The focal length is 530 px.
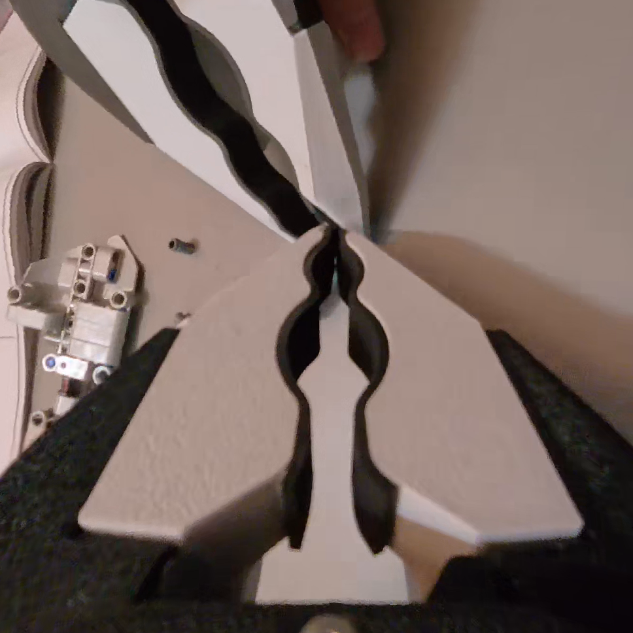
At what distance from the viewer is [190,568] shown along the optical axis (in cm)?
6.4

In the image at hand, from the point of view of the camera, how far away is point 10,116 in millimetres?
264

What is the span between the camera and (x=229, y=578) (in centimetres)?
7.5

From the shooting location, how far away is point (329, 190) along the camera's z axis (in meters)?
0.149

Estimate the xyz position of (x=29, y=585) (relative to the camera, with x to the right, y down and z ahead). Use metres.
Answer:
(-0.032, 0.030, 0.062)

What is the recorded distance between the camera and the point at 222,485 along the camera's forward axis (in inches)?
2.80

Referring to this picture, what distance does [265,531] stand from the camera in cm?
7.4

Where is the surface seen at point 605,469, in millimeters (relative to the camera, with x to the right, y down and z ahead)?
(40, 21, 72)

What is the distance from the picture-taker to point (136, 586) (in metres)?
0.061

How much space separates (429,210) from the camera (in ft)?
0.523

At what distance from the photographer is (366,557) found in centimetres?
16.2
